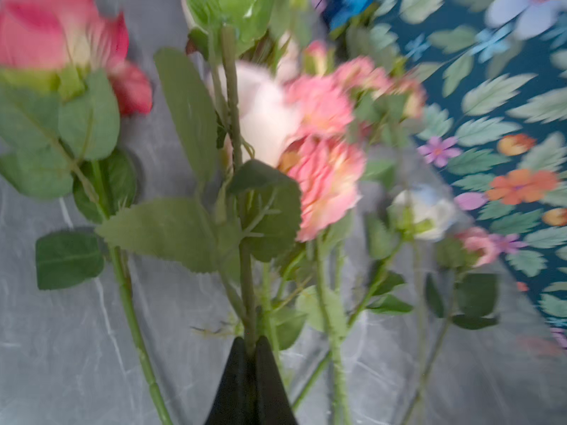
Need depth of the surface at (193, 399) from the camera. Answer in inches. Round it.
6
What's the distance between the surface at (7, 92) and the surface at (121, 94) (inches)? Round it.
2
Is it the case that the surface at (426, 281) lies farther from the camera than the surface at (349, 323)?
Yes
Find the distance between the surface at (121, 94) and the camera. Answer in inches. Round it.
6
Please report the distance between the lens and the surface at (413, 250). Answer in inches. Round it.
14
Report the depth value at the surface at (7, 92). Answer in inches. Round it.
5
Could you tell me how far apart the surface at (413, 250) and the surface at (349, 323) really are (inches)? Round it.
7
